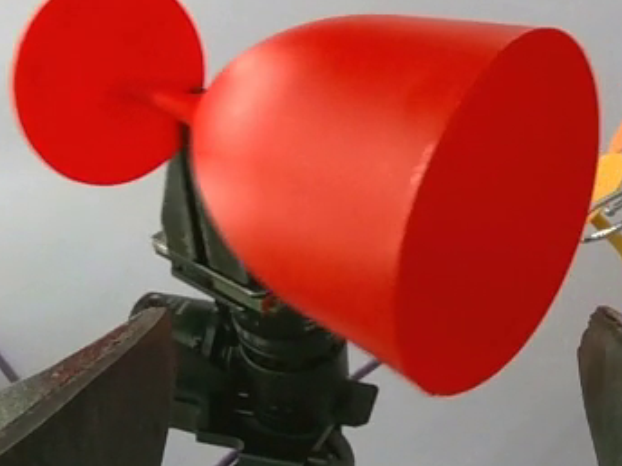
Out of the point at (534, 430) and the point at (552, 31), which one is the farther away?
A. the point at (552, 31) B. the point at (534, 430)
B.
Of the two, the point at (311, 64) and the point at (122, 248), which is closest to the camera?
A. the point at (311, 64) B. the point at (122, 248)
A.
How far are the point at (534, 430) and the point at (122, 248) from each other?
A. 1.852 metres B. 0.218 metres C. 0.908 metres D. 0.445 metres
D.
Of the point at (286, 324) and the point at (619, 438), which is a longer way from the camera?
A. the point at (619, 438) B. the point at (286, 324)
B.
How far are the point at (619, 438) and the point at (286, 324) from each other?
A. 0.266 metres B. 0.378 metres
A.
